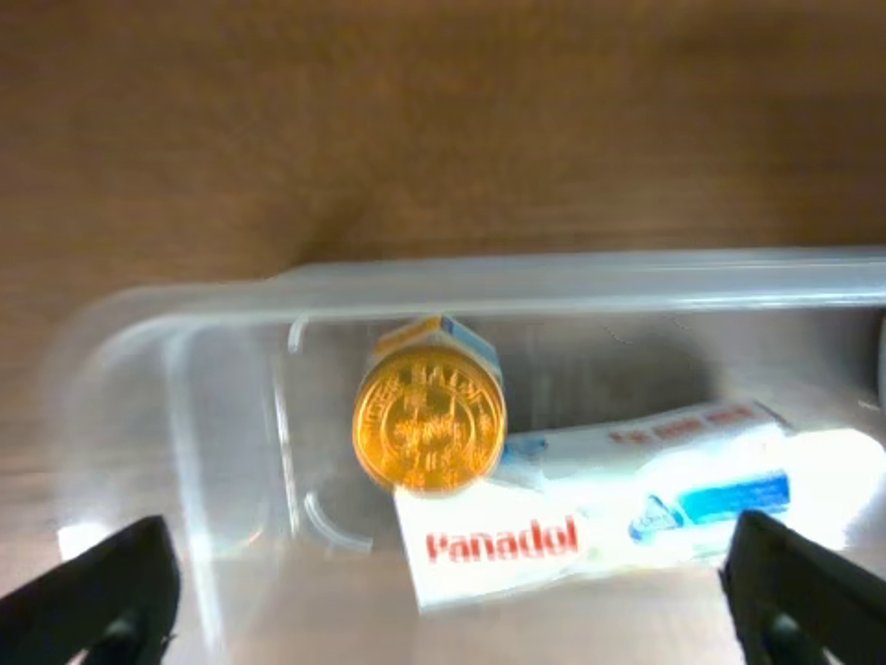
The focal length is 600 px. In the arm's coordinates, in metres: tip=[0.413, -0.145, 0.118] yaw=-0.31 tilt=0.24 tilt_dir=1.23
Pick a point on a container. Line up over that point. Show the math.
Container: pixel (203, 375)
Where the gripper would land: (452, 410)
Gap right in the image ≈ -0.090 m
Gap up in the image ≈ -0.008 m (measured parallel to the ground, though from here the point appears above the landing spot)
Image right, in the arm's axes = (cos(yaw), sin(yaw)) = (cos(-0.31), sin(-0.31)) = (0.952, -0.305)
Image up, in the arm's axes = (-sin(yaw), cos(yaw)) = (0.305, 0.952)
Move = gap right × image right + gap up × image up = -0.090 × (0.952, -0.305) + (-0.008) × (0.305, 0.952) = (-0.088, 0.020) m
Goal = tip + move = (0.413, -0.145) + (-0.088, 0.020) = (0.325, -0.125) m
Length of the move = √((-0.088)² + 0.020²) = 0.090 m
Already lined up (within 0.02 m)? 0.090 ≥ 0.02, so no
